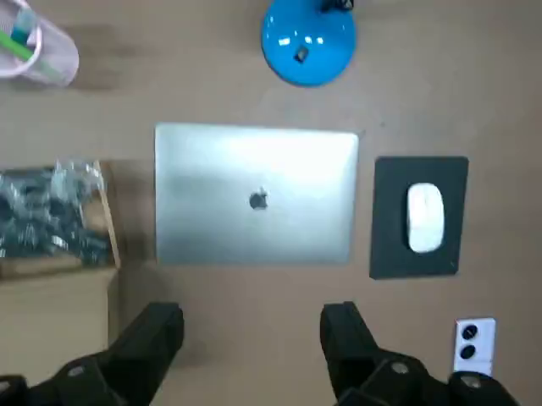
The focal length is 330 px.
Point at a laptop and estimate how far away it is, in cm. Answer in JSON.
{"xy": [247, 194], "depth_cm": 50.3}
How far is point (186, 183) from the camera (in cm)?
49.0
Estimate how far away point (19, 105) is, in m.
0.452
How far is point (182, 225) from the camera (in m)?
0.500
